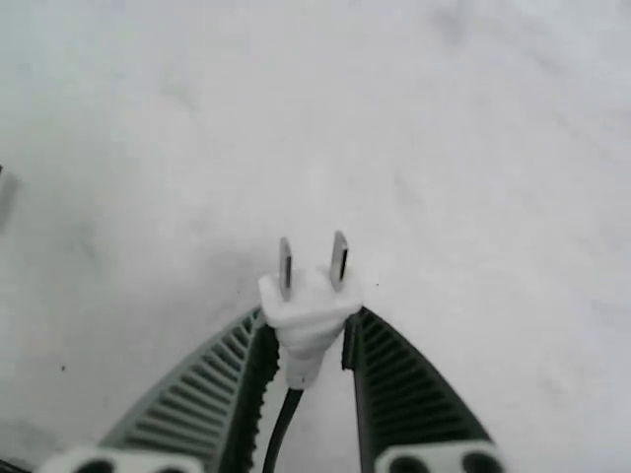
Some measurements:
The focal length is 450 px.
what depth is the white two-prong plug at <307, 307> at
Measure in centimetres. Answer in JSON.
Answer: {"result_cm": 12.0}
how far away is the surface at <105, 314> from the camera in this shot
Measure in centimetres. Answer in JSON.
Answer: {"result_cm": 17.1}
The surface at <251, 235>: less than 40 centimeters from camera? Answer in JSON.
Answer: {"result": true}
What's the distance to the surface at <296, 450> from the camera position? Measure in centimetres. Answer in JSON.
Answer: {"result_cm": 18.5}
